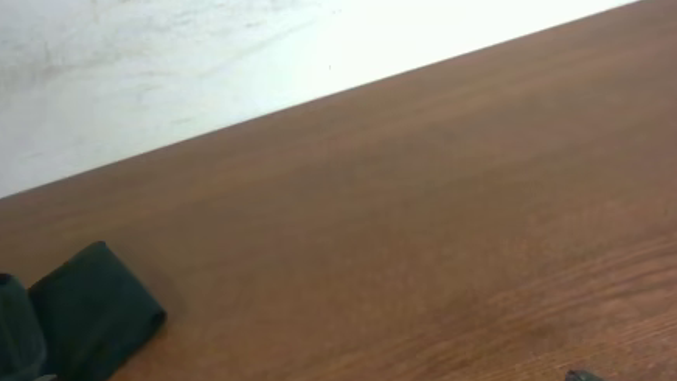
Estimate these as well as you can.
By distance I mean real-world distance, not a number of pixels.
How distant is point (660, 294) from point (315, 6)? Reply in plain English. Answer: approx 444 mm
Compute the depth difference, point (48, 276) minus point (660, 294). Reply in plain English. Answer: 104 mm more distance.
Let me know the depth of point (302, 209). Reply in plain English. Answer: That's 442 mm.
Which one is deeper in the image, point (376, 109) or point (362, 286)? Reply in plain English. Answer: point (376, 109)
